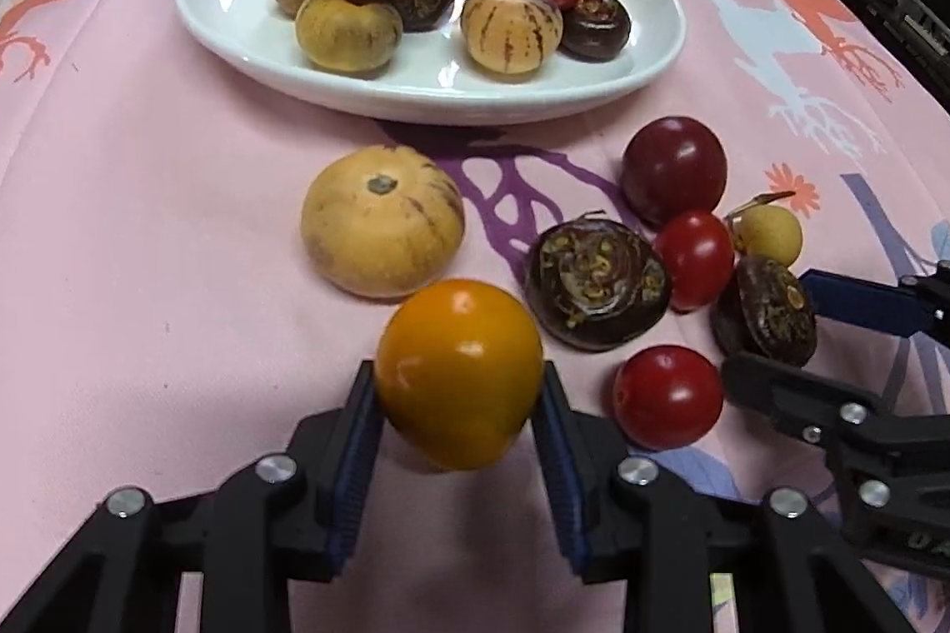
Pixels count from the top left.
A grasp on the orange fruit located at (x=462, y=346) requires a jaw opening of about 3.5 centimeters.
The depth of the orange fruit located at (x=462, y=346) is 9.7 centimeters.
